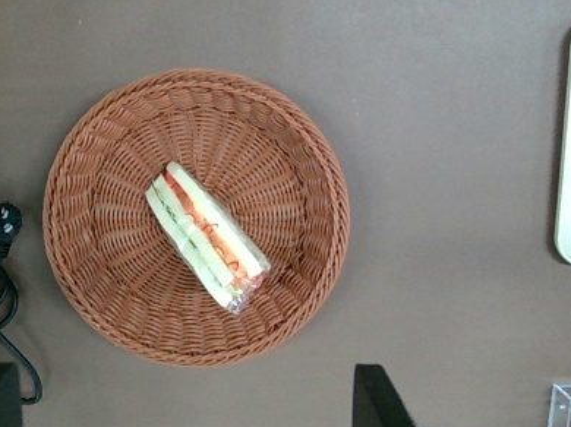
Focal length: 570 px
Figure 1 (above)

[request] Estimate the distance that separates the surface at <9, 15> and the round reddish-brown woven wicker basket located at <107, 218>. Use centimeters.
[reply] 22.2 centimetres
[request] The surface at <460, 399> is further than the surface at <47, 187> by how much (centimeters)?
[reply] 16.3 centimetres
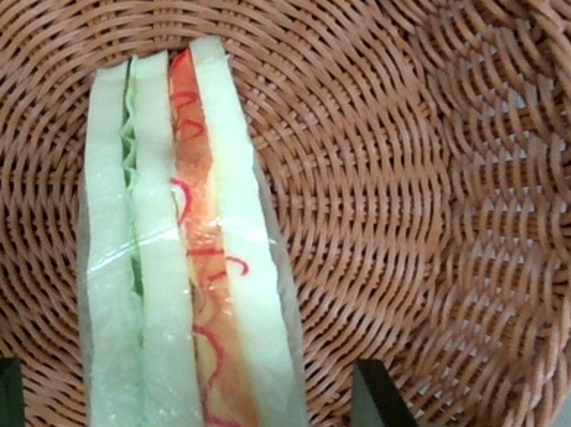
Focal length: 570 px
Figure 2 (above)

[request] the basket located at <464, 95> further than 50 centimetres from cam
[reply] No
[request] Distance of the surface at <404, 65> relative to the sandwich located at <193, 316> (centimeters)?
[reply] 13.4 centimetres
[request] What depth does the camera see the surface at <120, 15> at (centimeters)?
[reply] 20.2 centimetres
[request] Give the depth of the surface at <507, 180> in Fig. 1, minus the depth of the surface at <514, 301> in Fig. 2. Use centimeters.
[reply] 41.1 centimetres
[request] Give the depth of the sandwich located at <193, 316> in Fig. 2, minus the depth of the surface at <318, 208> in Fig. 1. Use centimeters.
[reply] -43.2 centimetres
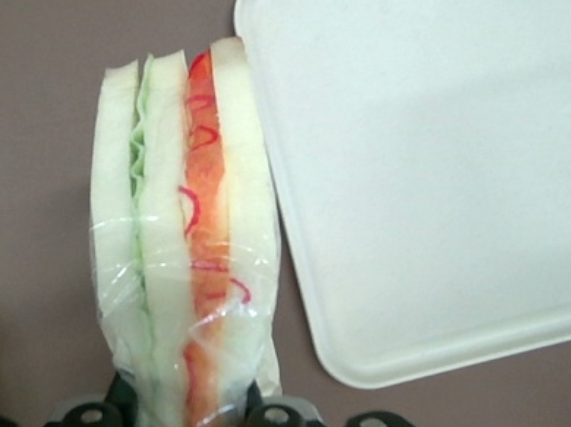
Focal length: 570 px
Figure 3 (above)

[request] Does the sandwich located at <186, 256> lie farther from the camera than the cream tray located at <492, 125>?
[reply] No
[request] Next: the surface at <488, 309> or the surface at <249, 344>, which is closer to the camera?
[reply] The surface at <249, 344>
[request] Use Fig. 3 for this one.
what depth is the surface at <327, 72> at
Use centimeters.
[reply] 34.7 centimetres
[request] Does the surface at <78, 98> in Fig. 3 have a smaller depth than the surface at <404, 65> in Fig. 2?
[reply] No
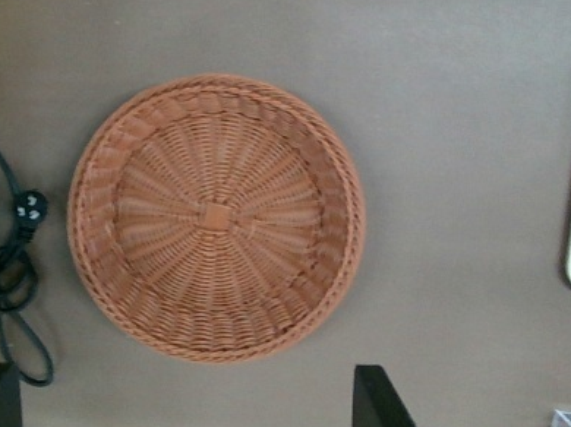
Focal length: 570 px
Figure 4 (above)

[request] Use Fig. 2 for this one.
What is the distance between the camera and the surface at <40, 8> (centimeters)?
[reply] 19.8 centimetres
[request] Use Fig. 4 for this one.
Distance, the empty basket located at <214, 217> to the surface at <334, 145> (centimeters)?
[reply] 14.8 centimetres
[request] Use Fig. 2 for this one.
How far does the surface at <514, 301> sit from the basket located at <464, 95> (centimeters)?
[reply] 7.7 centimetres
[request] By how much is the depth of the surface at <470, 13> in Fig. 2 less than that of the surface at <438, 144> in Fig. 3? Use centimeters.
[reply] 16.3 centimetres
